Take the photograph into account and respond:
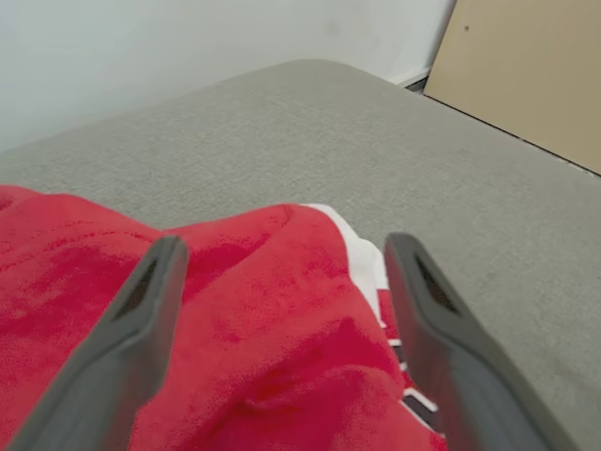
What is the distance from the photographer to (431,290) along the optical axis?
0.094 meters

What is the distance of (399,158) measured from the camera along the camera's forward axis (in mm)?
430

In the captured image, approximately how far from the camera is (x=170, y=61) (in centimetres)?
58.1

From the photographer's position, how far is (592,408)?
0.272 metres

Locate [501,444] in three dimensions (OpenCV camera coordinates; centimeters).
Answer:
(2.6, 2.8, 6.8)

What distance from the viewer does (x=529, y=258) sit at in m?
0.356

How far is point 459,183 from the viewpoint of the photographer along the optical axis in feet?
1.370

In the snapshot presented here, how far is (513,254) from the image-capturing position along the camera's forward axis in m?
0.355

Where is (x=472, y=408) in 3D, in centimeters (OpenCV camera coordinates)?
(2.4, 2.5, 7.3)

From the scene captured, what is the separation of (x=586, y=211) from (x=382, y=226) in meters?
0.203

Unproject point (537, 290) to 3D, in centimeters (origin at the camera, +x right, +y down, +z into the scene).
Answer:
(15.2, 4.1, 33.2)

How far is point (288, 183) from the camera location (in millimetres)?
367

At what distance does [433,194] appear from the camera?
396mm

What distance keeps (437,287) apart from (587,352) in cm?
25.8
